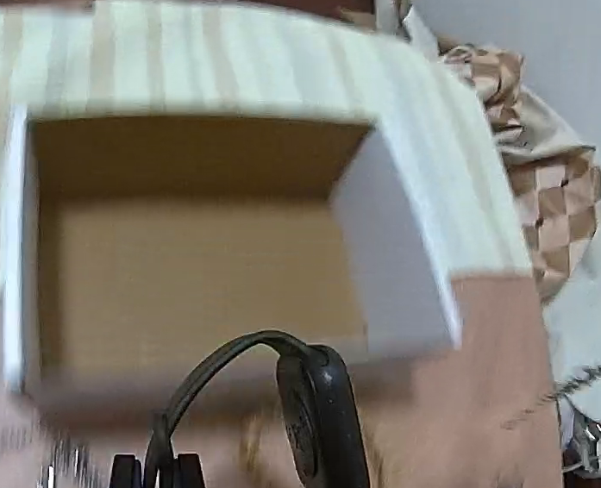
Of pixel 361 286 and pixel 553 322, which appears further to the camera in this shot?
pixel 553 322

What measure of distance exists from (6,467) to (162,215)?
5.97 inches

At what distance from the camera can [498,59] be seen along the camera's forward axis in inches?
30.06

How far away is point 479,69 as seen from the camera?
2.450 feet

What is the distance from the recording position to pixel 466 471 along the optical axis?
27.3cm

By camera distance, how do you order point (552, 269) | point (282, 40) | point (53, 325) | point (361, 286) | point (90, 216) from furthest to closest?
point (552, 269)
point (282, 40)
point (361, 286)
point (90, 216)
point (53, 325)

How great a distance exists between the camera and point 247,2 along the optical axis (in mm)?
1155

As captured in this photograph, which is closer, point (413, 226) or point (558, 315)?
point (413, 226)

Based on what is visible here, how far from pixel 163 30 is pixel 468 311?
27.7 cm

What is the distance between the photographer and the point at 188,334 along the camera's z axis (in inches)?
9.85

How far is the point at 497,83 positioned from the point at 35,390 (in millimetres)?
752

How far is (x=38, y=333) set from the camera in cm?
21.9

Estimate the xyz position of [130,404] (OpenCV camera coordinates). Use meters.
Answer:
(-0.072, 0.069, 0.212)

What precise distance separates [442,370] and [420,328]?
0.072 m

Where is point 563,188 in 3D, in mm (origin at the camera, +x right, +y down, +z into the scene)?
(421, -100, 761)

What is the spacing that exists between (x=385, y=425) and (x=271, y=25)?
30.0 centimetres

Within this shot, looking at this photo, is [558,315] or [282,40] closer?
[282,40]

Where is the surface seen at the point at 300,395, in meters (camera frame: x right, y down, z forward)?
(0.001, 0.036, 0.123)

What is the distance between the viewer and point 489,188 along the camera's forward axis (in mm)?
384

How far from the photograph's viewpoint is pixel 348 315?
0.287 meters

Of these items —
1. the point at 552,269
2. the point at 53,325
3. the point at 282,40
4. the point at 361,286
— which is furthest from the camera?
the point at 552,269

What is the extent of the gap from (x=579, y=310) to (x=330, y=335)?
656mm

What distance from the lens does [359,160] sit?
11.17 inches
